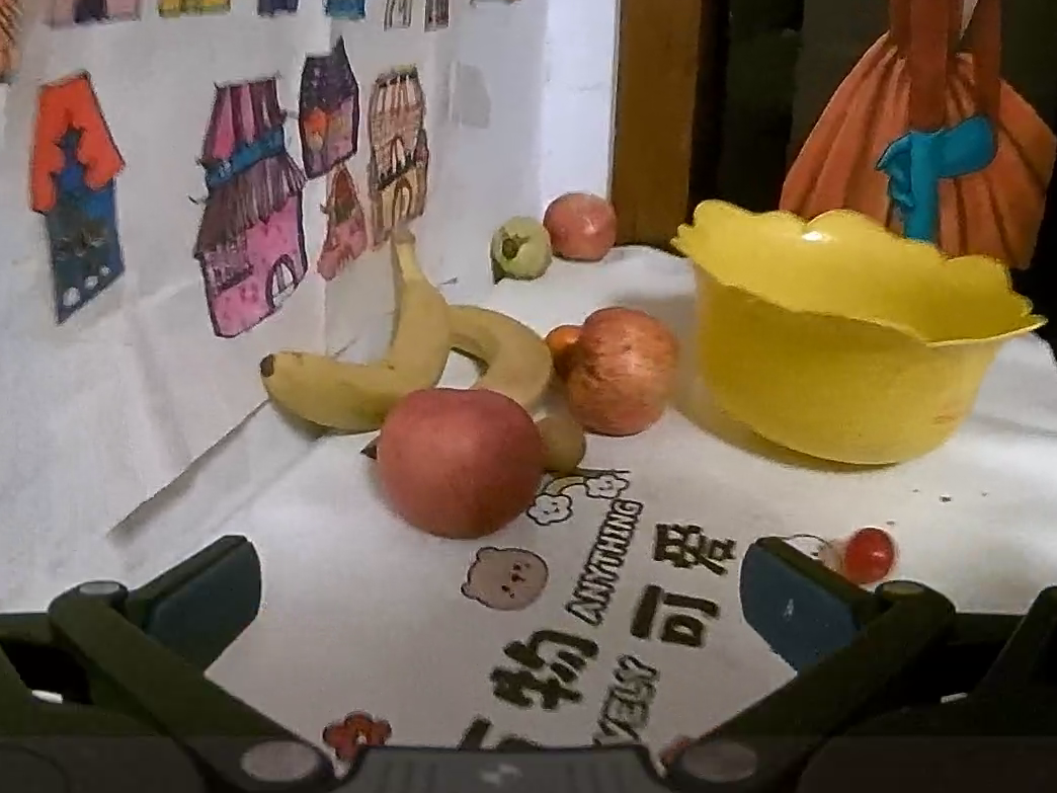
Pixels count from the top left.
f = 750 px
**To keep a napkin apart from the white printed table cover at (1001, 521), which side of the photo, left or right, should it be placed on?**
left

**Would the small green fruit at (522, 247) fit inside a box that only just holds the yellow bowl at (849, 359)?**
yes

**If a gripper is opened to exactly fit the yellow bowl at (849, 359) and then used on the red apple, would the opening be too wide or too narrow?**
too wide

